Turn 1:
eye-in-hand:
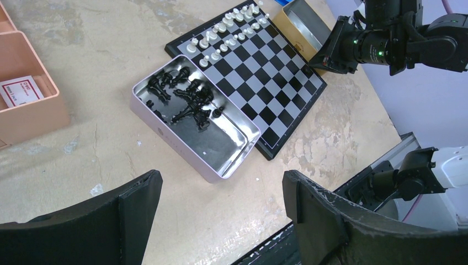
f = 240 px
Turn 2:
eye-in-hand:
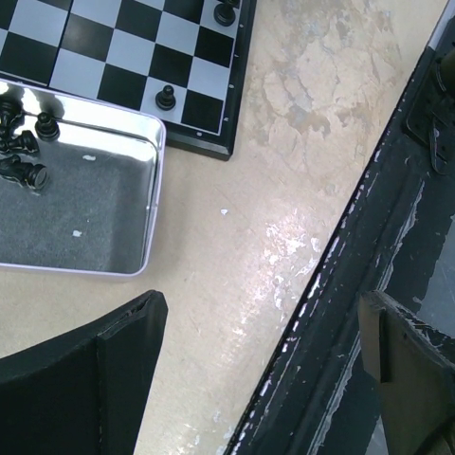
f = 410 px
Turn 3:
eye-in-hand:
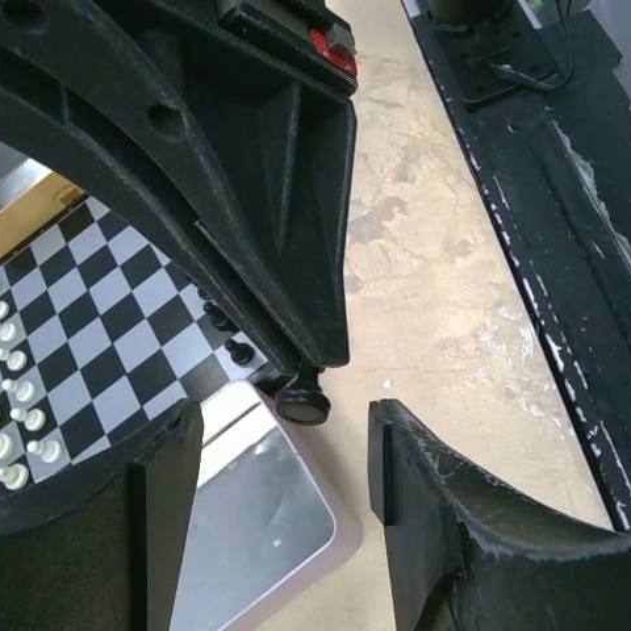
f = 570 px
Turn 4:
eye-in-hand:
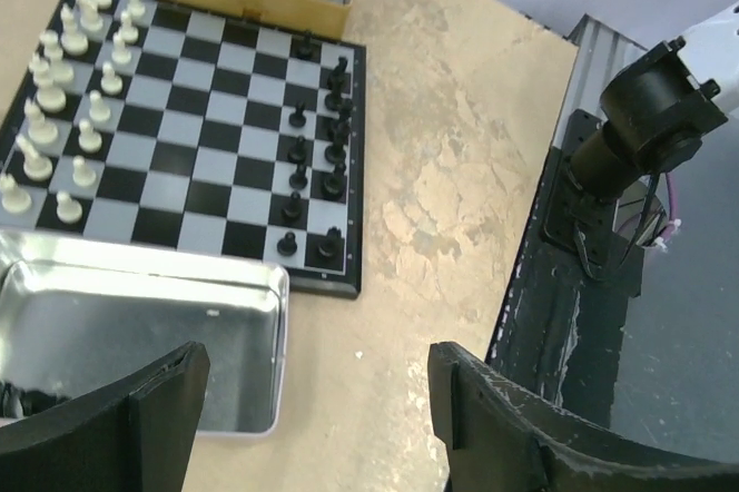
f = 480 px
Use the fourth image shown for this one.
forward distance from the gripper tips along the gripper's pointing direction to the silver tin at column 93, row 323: 11.2cm
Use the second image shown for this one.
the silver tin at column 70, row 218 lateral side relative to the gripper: left
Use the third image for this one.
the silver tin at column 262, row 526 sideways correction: 2.9cm left
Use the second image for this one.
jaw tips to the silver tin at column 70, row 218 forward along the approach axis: 12.3cm
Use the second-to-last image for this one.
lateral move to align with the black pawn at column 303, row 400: 0.3cm right
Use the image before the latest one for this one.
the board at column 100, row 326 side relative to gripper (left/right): left
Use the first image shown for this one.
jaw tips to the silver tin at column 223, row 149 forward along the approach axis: 18.1cm
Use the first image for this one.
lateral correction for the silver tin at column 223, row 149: left
